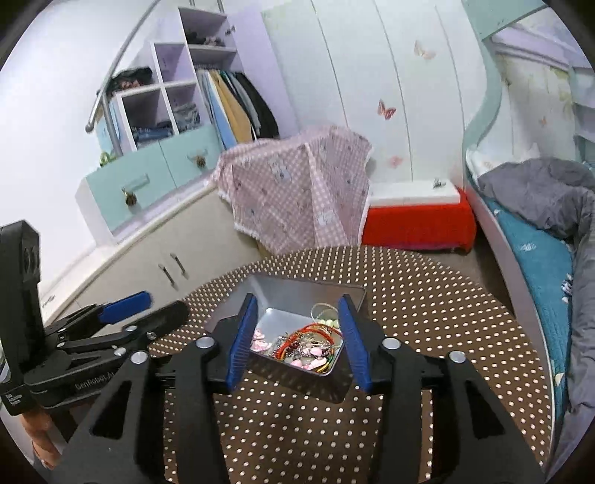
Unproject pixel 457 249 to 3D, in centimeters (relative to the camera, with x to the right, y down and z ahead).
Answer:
(101.7, 3.6, 120.6)

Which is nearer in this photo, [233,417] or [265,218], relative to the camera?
[233,417]

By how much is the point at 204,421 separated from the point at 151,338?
0.095m

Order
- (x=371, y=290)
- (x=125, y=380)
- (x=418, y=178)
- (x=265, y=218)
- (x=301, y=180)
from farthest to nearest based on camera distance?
(x=418, y=178) → (x=265, y=218) → (x=301, y=180) → (x=371, y=290) → (x=125, y=380)

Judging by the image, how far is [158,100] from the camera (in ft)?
2.585

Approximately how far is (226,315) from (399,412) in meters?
0.213

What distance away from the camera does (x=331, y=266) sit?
34.5 centimetres

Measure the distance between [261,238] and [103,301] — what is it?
78.1cm

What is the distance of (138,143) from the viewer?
0.715 metres

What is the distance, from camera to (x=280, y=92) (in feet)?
4.164

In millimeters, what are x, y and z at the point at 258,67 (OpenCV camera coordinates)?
(-254, -1169, 1188)

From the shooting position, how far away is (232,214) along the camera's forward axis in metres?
1.079

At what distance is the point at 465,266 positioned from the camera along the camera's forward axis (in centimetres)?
107.3

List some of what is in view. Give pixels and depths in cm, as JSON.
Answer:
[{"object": "shallow rectangular tin", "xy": [283, 298], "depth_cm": 26.4}]

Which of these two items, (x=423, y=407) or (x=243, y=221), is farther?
(x=243, y=221)

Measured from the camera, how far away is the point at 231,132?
107.3 centimetres

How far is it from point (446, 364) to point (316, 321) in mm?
202

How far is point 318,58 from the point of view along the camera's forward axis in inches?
43.61
